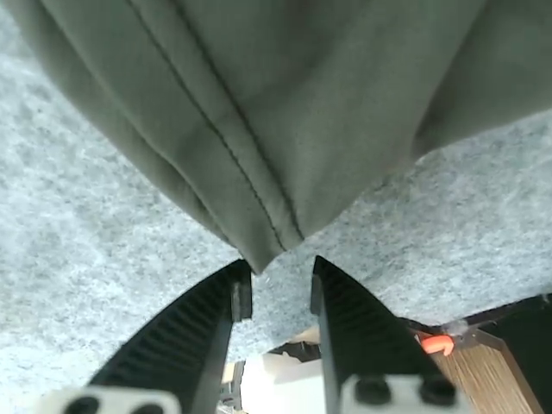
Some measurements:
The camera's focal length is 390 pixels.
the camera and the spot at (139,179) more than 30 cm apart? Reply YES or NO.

NO.

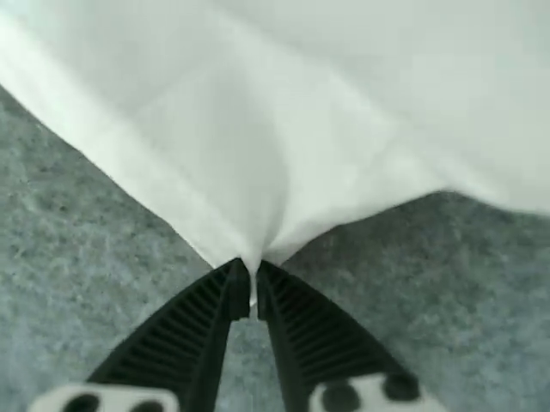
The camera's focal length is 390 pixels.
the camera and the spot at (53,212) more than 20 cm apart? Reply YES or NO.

NO.

